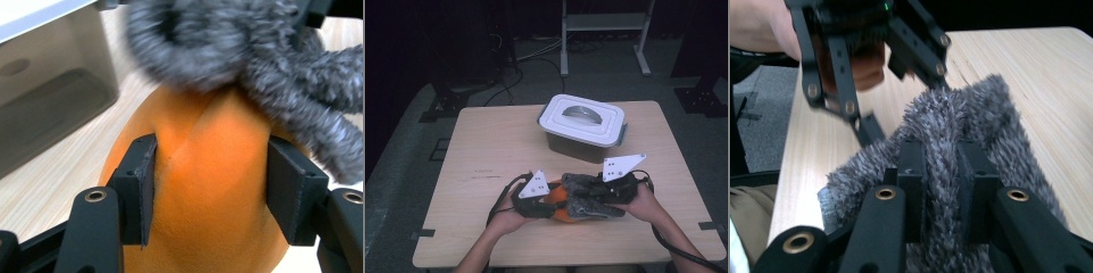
> Depth to the cloth @ (205, 173), please.
80 mm or so.
> What depth does the camera see point (117, 72) at?
Looks like 354 mm.
> Farther one, point (151, 147) or point (341, 239)?
Point (151, 147) is the more distant one.
> Is point (201, 97) less than 200 mm from the camera?
Yes
> Estimate depth: point (9, 191).
Looks like 240 mm.
> How far is point (362, 57) from where the picture was taken?
It's roughly 86 mm from the lens.
> Is point (345, 26) more distant from the camera than 200 mm?
Yes
> Please give distance of the cloth @ (205, 173) from point (345, 26).
Roughly 418 mm in a straight line.
